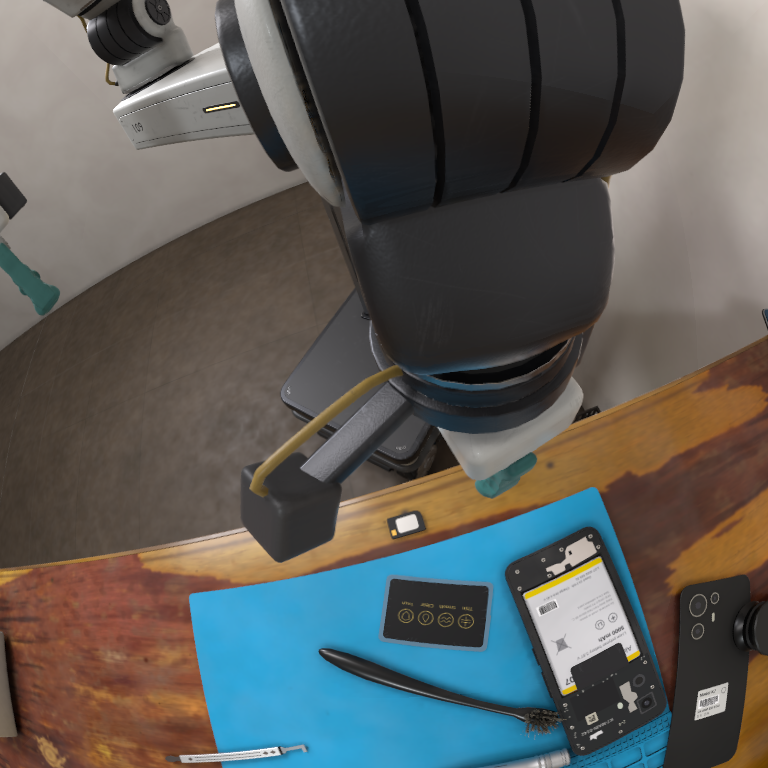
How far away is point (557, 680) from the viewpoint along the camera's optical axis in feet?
0.660

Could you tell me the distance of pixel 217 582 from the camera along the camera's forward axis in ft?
0.960

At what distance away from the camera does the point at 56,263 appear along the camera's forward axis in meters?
1.843

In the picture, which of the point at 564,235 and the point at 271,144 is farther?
the point at 564,235

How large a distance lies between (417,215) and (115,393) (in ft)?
6.205

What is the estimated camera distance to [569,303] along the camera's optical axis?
0.081 meters

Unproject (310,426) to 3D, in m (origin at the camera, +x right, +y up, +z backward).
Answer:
(-0.019, -0.011, -0.100)

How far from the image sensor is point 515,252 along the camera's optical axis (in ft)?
0.243

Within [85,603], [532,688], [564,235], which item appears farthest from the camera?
[85,603]

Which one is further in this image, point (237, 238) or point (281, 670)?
point (237, 238)

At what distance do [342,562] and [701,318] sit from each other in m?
0.618

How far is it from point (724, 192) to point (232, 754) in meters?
0.802

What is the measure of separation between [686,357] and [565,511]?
0.502 m

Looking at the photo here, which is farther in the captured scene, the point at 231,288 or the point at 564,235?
the point at 231,288

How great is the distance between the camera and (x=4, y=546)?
1236 millimetres

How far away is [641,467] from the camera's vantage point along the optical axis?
0.269 metres

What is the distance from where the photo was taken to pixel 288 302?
1533 mm

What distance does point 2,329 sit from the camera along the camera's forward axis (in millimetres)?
2011

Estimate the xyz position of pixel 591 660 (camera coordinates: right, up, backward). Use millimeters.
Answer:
(142, -189, -201)

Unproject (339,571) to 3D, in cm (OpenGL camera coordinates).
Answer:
(-3.4, -14.3, -28.0)

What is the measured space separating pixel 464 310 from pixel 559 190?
0.106ft

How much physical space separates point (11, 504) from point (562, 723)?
2382 mm

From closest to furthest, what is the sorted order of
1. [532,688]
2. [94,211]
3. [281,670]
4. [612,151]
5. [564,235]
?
[612,151] < [564,235] < [532,688] < [281,670] < [94,211]
